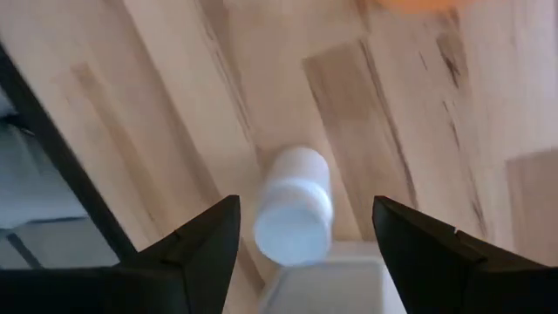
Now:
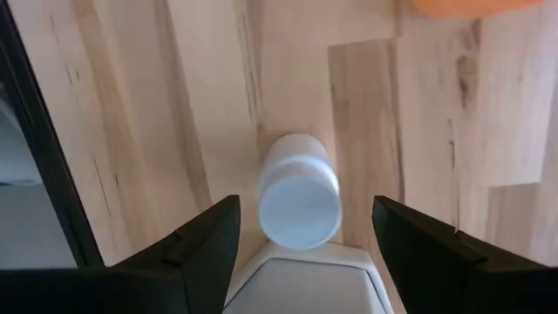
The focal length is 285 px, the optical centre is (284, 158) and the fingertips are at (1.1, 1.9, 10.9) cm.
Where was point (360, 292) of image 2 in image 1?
[375, 288]
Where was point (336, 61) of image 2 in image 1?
[313, 71]
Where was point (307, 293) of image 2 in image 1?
[323, 295]
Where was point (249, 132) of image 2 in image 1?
[249, 154]
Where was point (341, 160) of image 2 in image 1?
[340, 162]
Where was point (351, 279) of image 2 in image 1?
[367, 275]
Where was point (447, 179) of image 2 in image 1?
[456, 163]
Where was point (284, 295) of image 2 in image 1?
[303, 300]
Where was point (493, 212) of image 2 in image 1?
[514, 185]
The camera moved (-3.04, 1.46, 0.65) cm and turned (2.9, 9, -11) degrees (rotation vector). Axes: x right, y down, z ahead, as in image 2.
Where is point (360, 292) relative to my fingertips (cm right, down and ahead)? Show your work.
In image 1: (375, 288)
Lens distortion: small
Corrected for the turn = (375, 288) rotated by (-2.9, -9, 11) degrees = (302, 312)
Disparity in x = 302 - 360 = -58 px
Pixels from centre = 302 - 284 = 18 px
Depth = (focal length · move right - pixels from centre · move ahead) / disparity = (285 · (-3.04) - 18 · 0.65) / (-58) = (-866.4 - 11.7) / (-58) = -878.1 / (-58) = 15.1 cm
Right of the camera = (x - centre x) · depth / focal length = (360 - 284) · 15.1 / 285 = 4.0 cm
Down from the camera = (y - centre y) · depth / focal length = (292 - 158) · 15.1 / 285 = 7.1 cm
From the fingertips = (right, down, depth) - fingertips = (4.0, 7.1, 15.1) - (1.1, 1.9, 10.9) = (2.9, 5.2, 4.2) cm
Is that point where the fingertips would close? no
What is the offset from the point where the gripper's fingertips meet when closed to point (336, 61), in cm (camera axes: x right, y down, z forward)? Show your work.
In image 1: (313, 71)
Lens distortion: small
Corrected for the turn = (313, 71) rotated by (-2.9, -9, 11) degrees = (283, 90)
Disparity in x = 283 - 336 = -53 px
Pixels from centre = 283 - 284 = -1 px
Depth = (focal length · move right - pixels from centre · move ahead) / disparity = (285 · (-3.04) - (-1) · 0.65) / (-53) = (-866.4 - (-0.65)) / (-53) = -865.75 / (-53) = 16.3 cm
Right of the camera = (x - centre x) · depth / focal length = (336 - 284) · 16.3 / 285 = 3.0 cm
Down from the camera = (y - centre y) · depth / focal length = (61 - 158) · 16.3 / 285 = -5.5 cm
From the fingertips = (right, down, depth) - fingertips = (3.0, -5.5, 16.3) - (1.1, 1.9, 10.9) = (1.9, -7.4, 5.4) cm
Is that point where the fingertips would close? no
